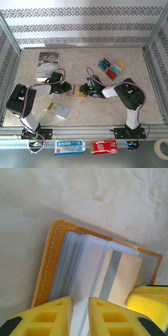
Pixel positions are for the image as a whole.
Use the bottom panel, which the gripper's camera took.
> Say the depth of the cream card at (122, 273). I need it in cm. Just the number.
12.0
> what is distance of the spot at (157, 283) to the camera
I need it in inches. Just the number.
8.4
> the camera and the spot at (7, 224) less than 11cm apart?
yes
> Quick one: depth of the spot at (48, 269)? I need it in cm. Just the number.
8.5
